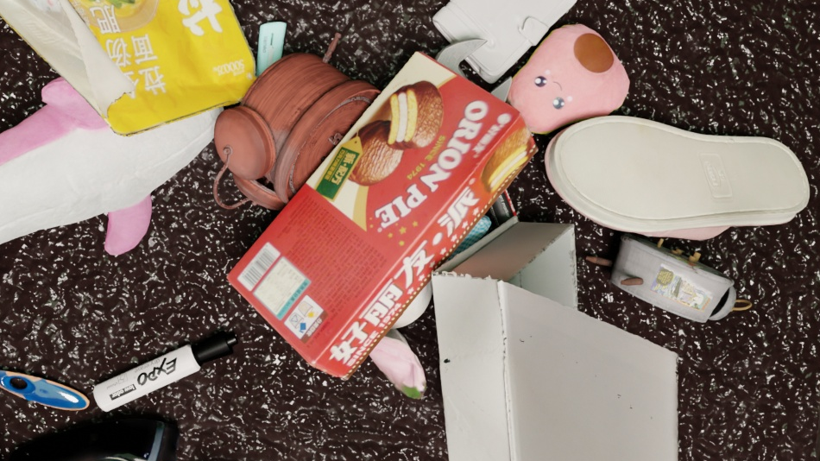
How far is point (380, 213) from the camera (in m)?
0.58
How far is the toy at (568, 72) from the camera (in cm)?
70.2
